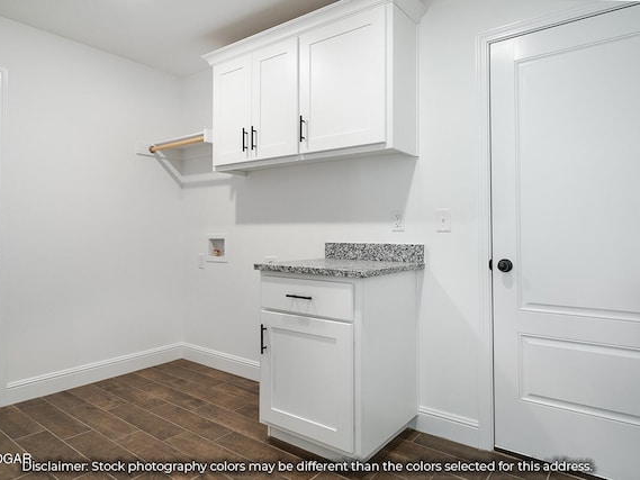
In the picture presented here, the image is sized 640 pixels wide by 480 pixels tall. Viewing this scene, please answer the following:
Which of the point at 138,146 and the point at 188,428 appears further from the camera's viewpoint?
the point at 138,146

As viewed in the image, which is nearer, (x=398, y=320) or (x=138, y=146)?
(x=398, y=320)

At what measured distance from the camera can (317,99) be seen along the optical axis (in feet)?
7.60

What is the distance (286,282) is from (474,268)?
3.20ft

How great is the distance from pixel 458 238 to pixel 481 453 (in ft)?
3.56

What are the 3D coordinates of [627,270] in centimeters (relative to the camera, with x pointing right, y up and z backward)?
(132, -13, -183)

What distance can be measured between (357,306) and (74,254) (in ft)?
7.49

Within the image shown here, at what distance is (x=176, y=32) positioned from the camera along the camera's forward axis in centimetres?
284

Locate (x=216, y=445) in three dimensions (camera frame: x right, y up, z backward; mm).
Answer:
(-540, -1071, -2138)

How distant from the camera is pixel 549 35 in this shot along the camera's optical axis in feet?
6.50

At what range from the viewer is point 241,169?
2.86 meters

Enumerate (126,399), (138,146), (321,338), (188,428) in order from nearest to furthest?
(321,338) < (188,428) < (126,399) < (138,146)

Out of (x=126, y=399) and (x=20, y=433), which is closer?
(x=20, y=433)

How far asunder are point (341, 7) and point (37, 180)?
2285mm

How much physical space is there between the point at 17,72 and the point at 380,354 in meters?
2.91

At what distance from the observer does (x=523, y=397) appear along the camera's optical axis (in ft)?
6.75

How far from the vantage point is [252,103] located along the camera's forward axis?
2628 millimetres

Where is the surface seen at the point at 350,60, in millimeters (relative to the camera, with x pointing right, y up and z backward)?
(159, 950, -2192)

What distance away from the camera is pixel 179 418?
245 centimetres

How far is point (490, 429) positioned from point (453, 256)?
35.1 inches

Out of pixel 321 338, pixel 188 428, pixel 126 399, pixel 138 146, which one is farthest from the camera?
pixel 138 146

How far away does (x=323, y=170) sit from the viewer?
108 inches

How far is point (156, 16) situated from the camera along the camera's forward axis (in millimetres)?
2632
